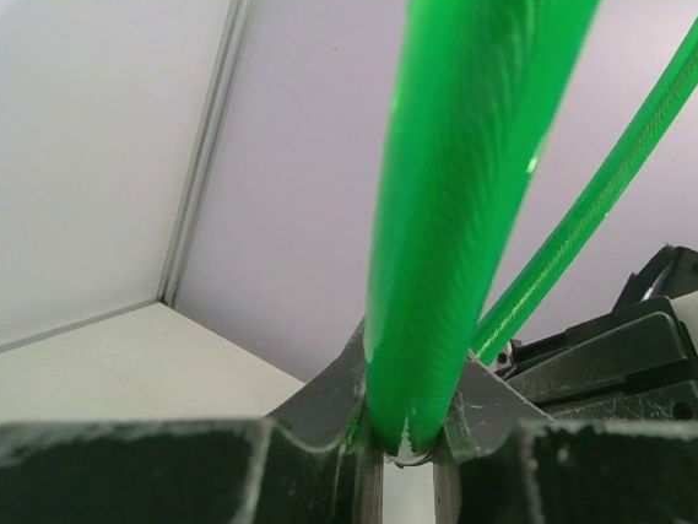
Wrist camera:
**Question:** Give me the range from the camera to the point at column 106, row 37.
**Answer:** About 764 mm.

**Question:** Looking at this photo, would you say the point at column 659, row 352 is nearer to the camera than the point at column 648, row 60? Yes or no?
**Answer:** Yes.

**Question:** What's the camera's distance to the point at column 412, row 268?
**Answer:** About 67 mm.

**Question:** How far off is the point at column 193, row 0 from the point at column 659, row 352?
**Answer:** About 880 mm.

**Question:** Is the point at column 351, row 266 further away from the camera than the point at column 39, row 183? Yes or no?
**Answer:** Yes.

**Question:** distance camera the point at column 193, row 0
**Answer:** About 862 mm.

